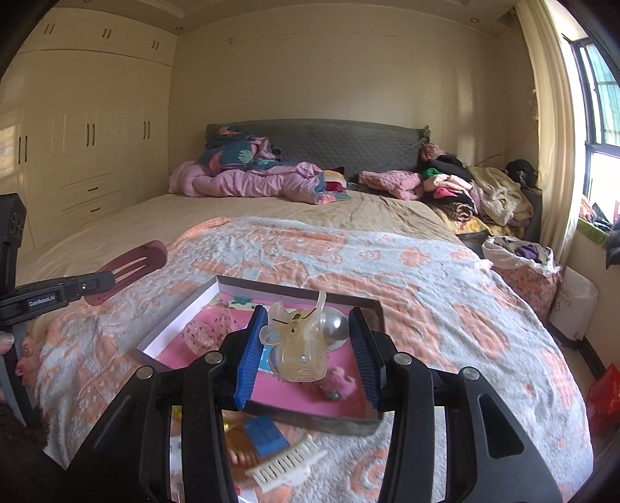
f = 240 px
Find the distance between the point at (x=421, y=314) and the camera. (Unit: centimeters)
39.4 centimeters from the camera.

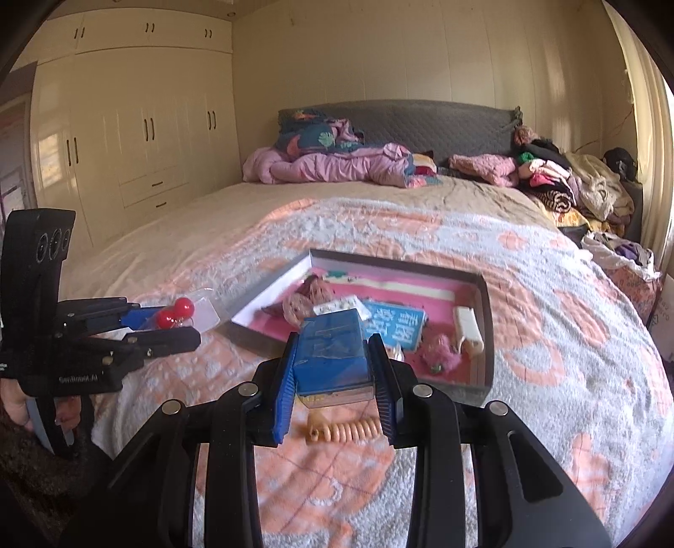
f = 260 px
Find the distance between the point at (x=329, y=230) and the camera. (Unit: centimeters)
65.8 centimeters from the camera.

